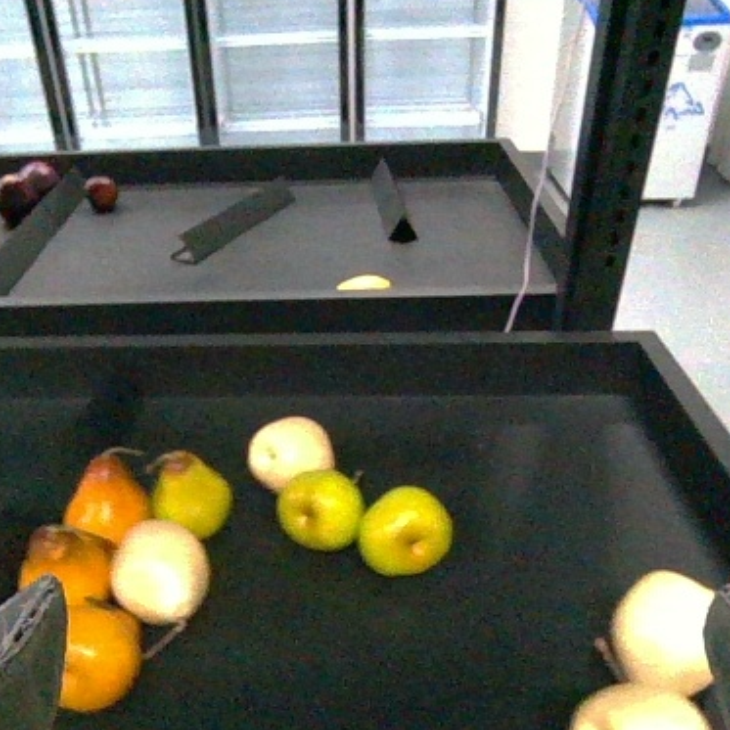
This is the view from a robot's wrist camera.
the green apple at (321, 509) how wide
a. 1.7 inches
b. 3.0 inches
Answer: b. 3.0 inches
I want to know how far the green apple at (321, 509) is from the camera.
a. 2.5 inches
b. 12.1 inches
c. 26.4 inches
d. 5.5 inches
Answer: c. 26.4 inches
